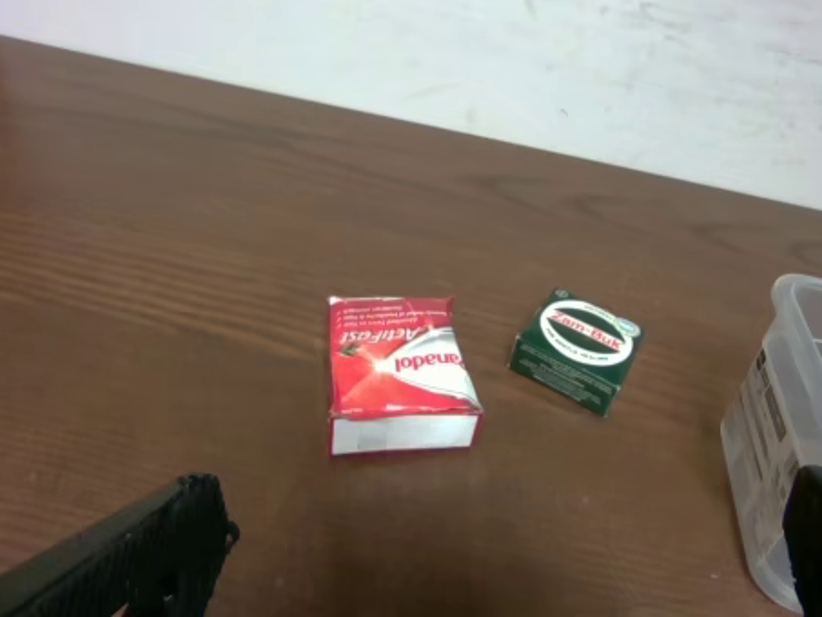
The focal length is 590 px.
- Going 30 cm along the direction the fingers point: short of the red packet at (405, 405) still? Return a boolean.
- false
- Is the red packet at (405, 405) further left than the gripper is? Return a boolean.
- true
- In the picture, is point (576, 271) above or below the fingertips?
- above
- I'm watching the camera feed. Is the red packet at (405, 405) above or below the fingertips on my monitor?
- above
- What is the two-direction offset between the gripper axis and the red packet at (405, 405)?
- 3.9 cm left / 9.2 cm down
